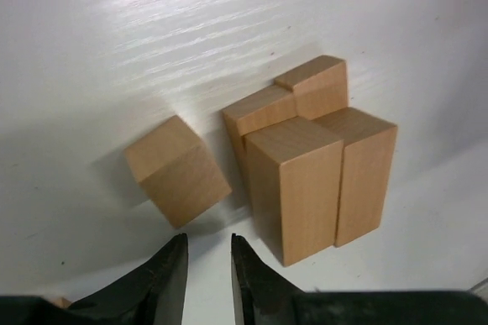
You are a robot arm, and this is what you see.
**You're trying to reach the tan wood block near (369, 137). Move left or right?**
Right.

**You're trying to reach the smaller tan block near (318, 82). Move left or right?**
Right.

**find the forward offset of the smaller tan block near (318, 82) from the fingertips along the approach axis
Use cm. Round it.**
3 cm.

